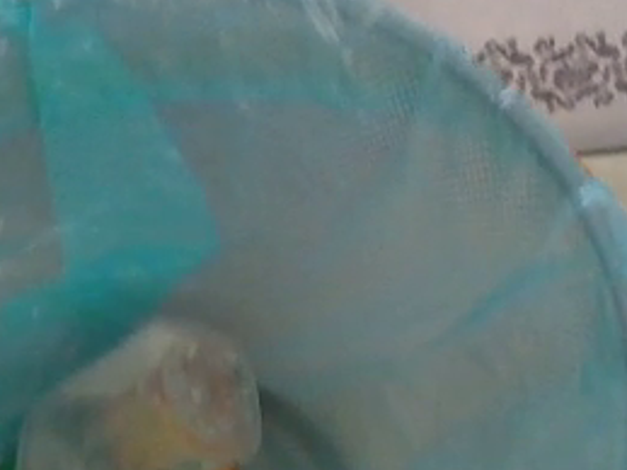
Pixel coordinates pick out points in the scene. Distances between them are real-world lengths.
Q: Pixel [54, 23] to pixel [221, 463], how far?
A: I'd say 19.2 cm.
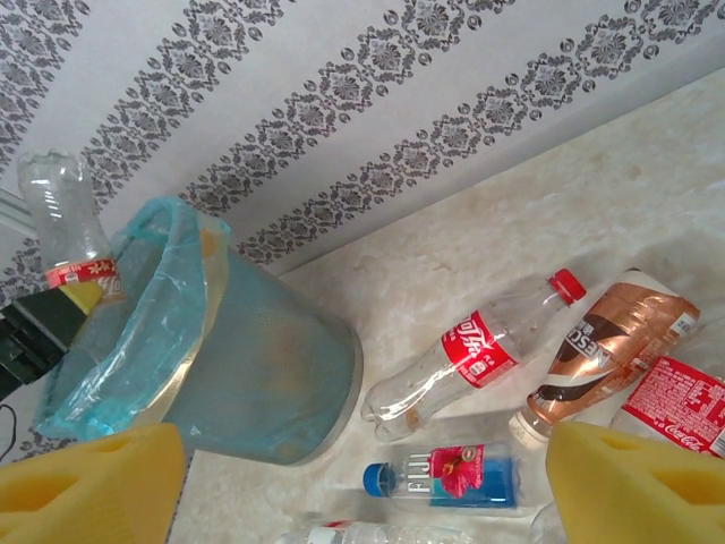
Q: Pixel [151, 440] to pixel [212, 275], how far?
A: I'd say 33.3 cm.
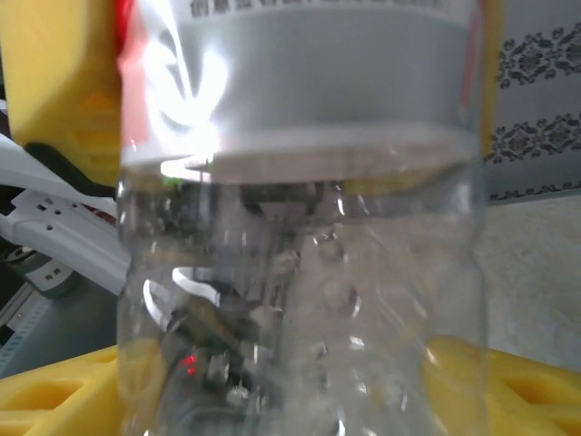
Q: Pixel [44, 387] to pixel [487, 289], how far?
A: I'd say 50.9 cm.
